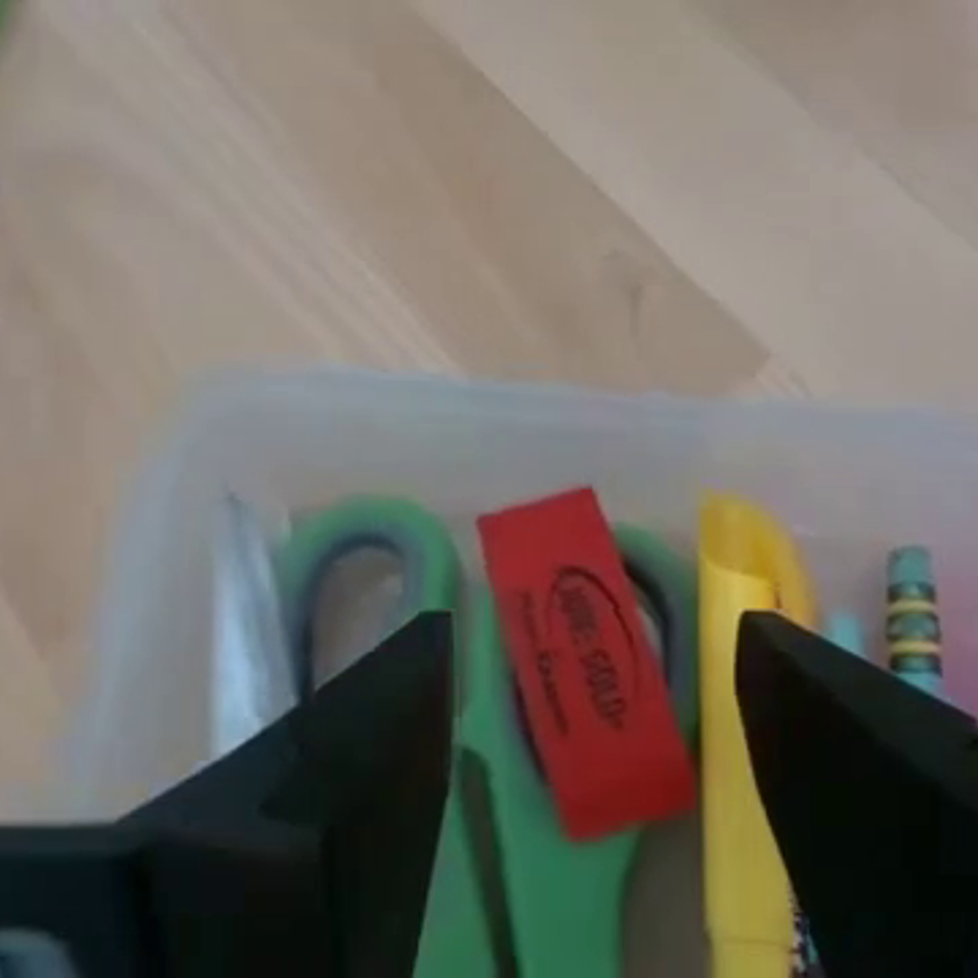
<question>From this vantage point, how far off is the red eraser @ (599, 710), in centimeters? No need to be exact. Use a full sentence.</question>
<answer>The camera sees the red eraser @ (599, 710) at a depth of 13 cm.</answer>
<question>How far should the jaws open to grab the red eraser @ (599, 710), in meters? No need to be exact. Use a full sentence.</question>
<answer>Width-wise, the red eraser @ (599, 710) comes in at 0.02 m.</answer>
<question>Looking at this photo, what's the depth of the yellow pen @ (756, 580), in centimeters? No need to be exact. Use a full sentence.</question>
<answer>The camera is separated from the yellow pen @ (756, 580) by 13 cm.</answer>
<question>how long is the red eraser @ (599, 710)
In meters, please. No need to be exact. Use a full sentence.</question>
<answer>Based on the photo, the length of the red eraser @ (599, 710) is estimated at 0.05 m.</answer>
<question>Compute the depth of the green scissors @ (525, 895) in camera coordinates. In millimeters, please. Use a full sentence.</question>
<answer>Along the camera's viewing axis, the green scissors @ (525, 895) is 124 mm out.</answer>
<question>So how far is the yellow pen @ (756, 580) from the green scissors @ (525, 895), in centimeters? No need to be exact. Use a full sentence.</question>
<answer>The yellow pen @ (756, 580) and the green scissors @ (525, 895) sit about 6 cm from each other.</answer>
